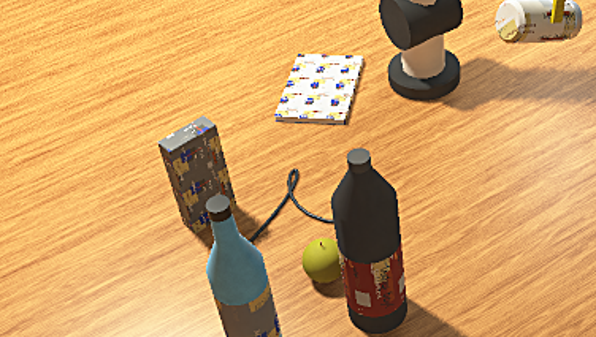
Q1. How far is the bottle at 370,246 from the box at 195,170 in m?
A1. It's about 0.37 meters.

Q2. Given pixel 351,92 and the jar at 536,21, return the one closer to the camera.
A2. That would be the jar at 536,21.

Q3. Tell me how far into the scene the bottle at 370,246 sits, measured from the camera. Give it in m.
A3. Roughly 1.15 meters.

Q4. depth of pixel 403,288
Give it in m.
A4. The depth is 1.25 meters.

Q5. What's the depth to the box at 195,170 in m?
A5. Around 1.40 meters.

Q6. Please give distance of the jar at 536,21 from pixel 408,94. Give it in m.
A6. Estimated: 0.45 meters.

